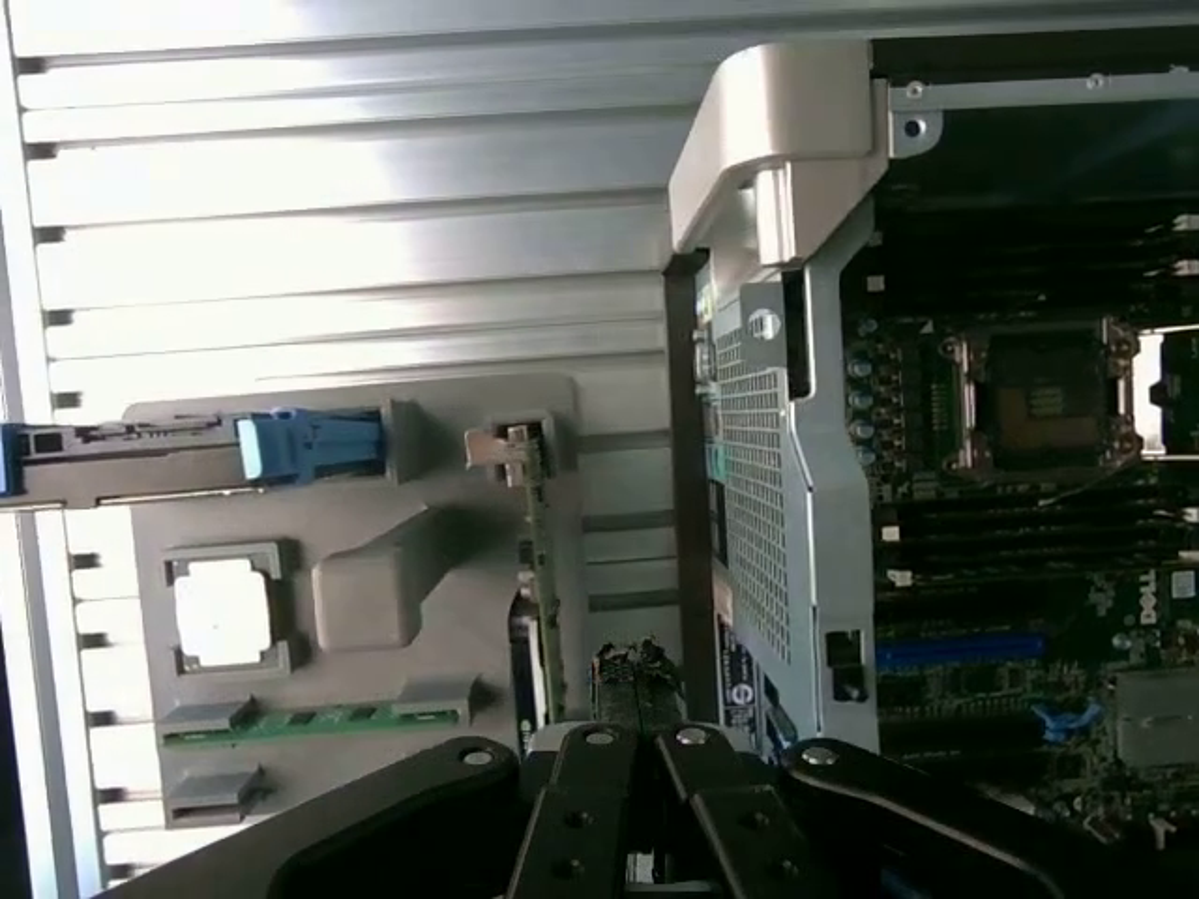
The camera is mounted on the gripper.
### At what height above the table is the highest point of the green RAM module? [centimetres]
2.8

